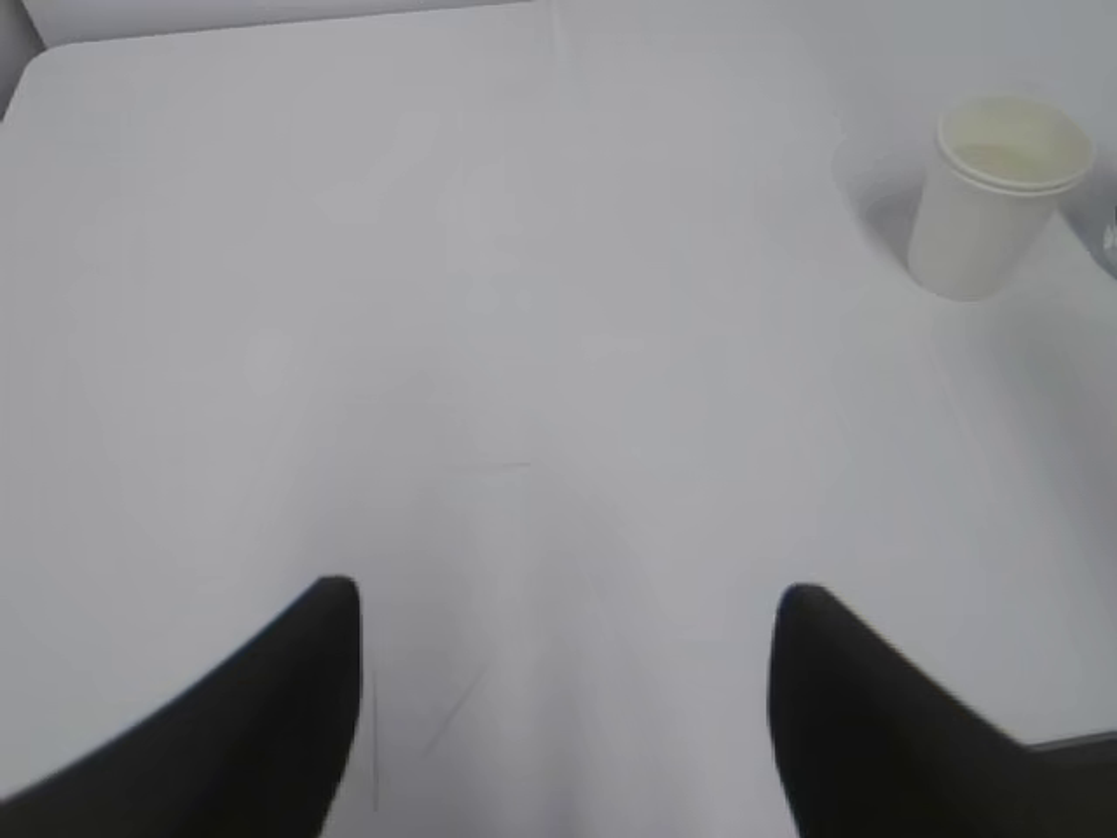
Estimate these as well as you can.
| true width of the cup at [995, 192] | 66 millimeters |
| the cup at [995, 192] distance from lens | 400 millimeters |
